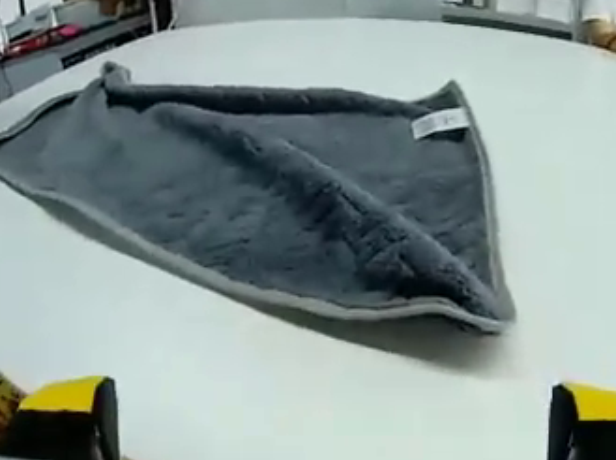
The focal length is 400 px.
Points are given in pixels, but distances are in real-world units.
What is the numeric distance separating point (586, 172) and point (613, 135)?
0.14 meters

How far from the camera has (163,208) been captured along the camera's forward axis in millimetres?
276

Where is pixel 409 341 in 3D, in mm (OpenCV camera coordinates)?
(49, 56, 185)

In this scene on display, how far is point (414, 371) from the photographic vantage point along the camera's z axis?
0.17m

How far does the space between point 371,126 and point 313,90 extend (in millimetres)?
84

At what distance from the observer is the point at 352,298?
195 mm

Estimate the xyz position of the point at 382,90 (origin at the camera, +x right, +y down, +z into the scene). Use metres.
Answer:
(0.096, -0.181, 0.483)

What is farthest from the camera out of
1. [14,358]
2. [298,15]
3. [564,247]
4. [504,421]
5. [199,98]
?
[298,15]

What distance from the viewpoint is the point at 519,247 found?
0.23 m

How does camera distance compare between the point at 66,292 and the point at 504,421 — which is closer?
the point at 504,421

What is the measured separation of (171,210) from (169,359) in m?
0.12

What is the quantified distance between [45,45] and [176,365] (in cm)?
272.2

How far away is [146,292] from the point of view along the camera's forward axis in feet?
0.73

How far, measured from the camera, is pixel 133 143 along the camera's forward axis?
0.37 m

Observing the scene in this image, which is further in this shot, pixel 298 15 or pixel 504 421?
pixel 298 15

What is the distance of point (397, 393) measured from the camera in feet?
0.53

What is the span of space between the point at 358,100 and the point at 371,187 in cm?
15.6

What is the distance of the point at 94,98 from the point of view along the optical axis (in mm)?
482

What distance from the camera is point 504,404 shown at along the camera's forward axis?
0.484 feet

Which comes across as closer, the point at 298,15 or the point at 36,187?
the point at 36,187

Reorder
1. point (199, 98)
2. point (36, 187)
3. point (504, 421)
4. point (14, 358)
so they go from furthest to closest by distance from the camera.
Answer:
point (199, 98)
point (36, 187)
point (14, 358)
point (504, 421)

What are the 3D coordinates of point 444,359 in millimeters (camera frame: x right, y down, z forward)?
(64, 63, 172)

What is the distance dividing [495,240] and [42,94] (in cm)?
93.2
